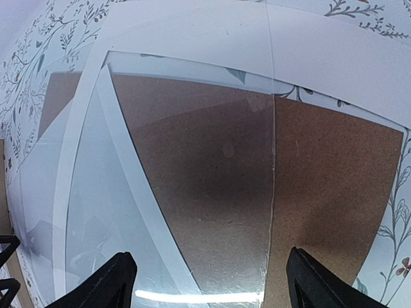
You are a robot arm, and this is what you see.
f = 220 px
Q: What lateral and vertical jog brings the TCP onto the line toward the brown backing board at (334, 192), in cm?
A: 6.4 cm to the right / 2.6 cm up.
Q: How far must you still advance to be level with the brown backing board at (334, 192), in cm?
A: ~1.8 cm.
